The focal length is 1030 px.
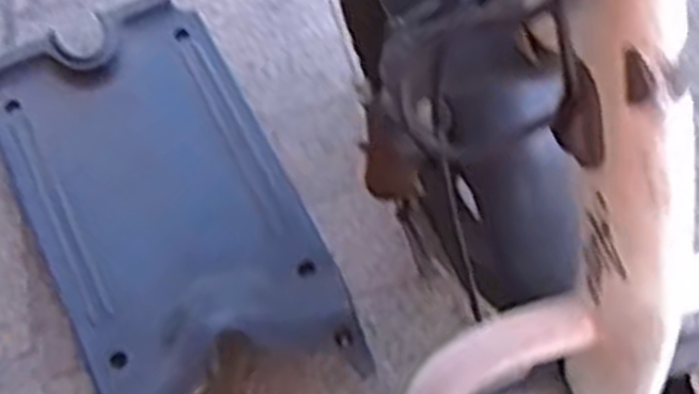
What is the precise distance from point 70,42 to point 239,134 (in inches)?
7.12

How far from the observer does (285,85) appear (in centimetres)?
100.0

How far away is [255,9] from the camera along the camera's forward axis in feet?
3.369

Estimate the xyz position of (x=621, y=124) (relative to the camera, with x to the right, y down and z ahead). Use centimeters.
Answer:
(10.7, -2.9, 40.5)

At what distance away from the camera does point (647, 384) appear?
50.8 cm

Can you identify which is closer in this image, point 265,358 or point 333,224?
point 265,358

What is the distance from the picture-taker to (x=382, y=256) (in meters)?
0.924

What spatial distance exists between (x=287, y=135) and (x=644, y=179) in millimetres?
598

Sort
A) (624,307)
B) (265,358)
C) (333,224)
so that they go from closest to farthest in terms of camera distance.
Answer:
(624,307), (265,358), (333,224)

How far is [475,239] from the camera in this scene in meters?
0.772

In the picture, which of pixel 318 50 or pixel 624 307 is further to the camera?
pixel 318 50

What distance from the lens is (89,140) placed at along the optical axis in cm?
96.9

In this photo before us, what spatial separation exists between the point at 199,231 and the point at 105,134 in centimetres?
13.9

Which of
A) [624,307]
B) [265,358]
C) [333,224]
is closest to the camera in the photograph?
[624,307]

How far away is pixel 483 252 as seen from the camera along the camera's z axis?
0.777 metres

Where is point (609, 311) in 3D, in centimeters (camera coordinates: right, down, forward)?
(11.8, 5.2, 46.7)

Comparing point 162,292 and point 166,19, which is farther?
point 166,19

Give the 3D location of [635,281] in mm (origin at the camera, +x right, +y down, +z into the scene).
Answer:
(122, 36, 441)

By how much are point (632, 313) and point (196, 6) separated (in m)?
0.692

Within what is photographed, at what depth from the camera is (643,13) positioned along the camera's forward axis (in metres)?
0.372

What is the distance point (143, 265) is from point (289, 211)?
13.9 centimetres

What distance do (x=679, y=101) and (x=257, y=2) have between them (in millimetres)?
688

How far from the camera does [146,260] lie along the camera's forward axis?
910 millimetres
